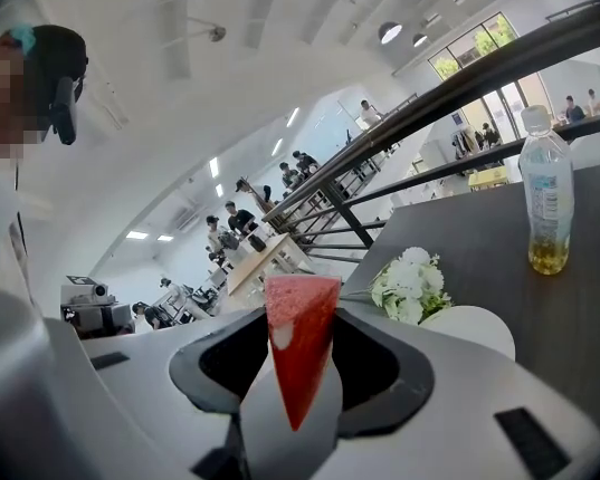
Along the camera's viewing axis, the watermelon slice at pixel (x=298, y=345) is 8.4 cm out.
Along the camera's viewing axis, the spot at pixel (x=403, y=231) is 43.0 cm out.
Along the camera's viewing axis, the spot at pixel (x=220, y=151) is 208.8 cm out.
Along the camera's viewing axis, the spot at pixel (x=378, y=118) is 354.6 cm out.
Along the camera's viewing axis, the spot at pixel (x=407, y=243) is 38.8 cm out.
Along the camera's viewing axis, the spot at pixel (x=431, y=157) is 472.8 cm out.
